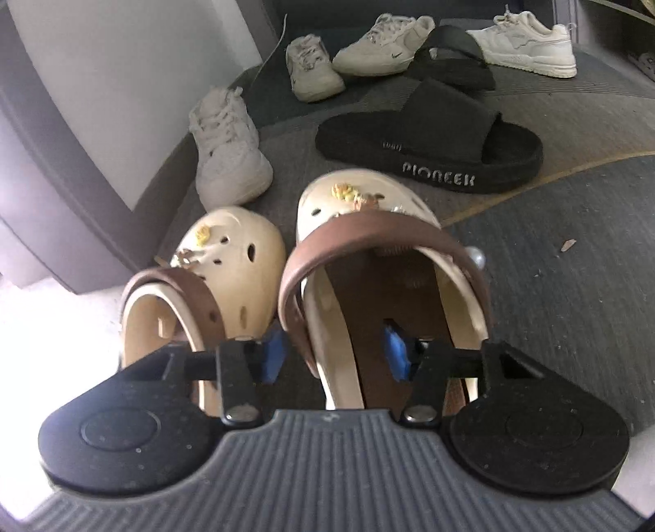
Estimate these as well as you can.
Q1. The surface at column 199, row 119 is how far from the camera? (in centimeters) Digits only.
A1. 38.9

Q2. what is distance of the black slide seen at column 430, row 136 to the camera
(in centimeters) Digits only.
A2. 27.7

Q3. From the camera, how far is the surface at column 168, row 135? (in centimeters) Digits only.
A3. 45.1

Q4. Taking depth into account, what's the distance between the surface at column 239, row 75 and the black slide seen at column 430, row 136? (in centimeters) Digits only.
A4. 71.2

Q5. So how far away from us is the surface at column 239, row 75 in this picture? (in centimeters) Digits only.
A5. 74.3

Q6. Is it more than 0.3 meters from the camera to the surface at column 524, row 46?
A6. Yes

